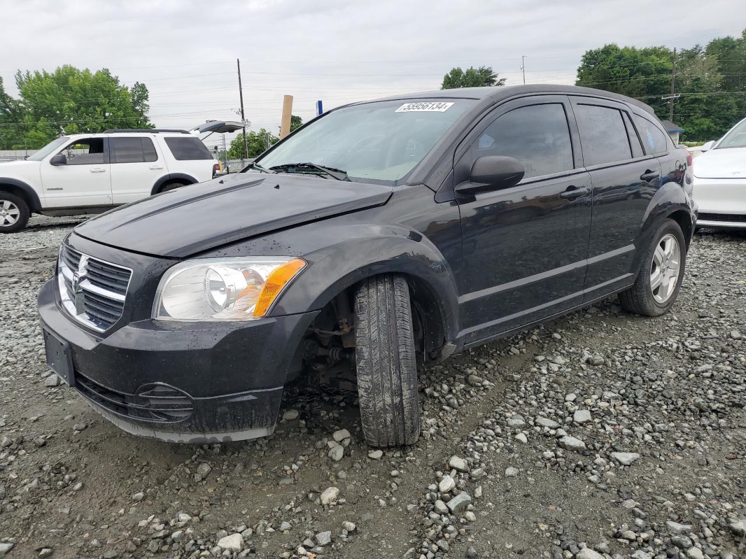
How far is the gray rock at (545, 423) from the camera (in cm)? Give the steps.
Edges: (534, 420), (560, 426)
True size: about 13.1 cm
Apparent size = sqrt((560 - 534)^2 + (426 - 420)^2) = 27 px
Focal length: about 550 px
Depth = focal length * true size / apparent size = 550 * 13.1 / 27 = 266.9 cm
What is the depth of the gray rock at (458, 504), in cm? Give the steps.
Edges: (448, 511), (470, 496)
True size: about 10.3 cm
Apparent size = sqrt((470 - 448)^2 + (511 - 496)^2) = 27 px
Depth = focal length * true size / apparent size = 550 * 10.3 / 27 = 209.8 cm
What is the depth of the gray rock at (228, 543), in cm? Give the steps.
Edges: (217, 542), (243, 542)
True size: about 9.5 cm
Apparent size = 243 - 217 = 26 px
Depth = focal length * true size / apparent size = 550 * 9.5 / 26 = 201.0 cm
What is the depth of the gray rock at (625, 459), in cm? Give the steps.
Edges: (610, 455), (639, 457)
True size: about 13.3 cm
Apparent size = sqrt((639 - 610)^2 + (457 - 455)^2) = 29 px
Depth = focal length * true size / apparent size = 550 * 13.3 / 29 = 252.2 cm
